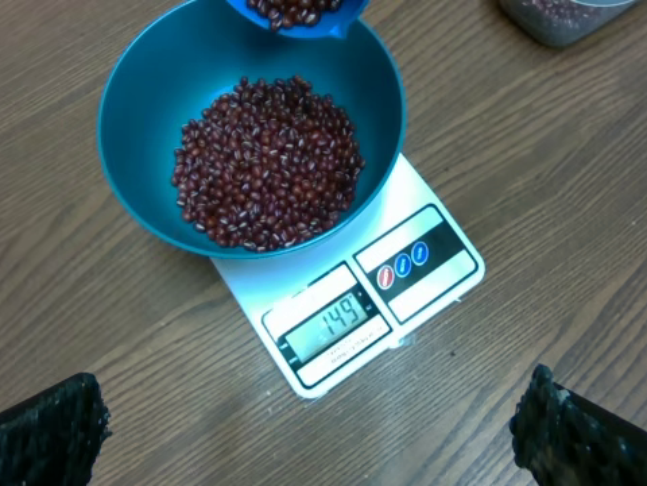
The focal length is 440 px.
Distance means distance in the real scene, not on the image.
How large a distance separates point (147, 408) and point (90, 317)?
0.08 meters

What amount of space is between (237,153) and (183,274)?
0.330 ft

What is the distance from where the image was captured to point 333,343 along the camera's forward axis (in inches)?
11.16

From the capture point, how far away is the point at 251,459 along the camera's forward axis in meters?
0.28

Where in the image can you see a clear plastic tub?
[561, 16]

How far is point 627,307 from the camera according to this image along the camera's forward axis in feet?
0.99

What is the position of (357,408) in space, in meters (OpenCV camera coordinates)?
(0.023, 0.109, 0.287)

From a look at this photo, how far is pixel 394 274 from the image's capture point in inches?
11.59

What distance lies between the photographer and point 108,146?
237 millimetres

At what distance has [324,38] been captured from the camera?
28.0 centimetres

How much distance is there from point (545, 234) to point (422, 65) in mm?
168

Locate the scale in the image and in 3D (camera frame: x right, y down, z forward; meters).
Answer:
(433, 292), at (0.073, 0.033, 0.293)

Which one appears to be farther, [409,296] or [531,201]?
[531,201]

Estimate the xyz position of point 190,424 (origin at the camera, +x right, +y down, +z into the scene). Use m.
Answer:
(-0.088, 0.120, 0.286)

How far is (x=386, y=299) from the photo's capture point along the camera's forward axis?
11.47 inches

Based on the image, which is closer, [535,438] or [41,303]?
[535,438]

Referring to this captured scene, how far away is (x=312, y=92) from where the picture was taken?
0.999ft

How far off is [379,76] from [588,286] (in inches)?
8.10

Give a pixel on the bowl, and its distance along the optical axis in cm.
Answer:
(135, 161), 26.0 cm

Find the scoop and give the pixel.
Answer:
(295, 14)
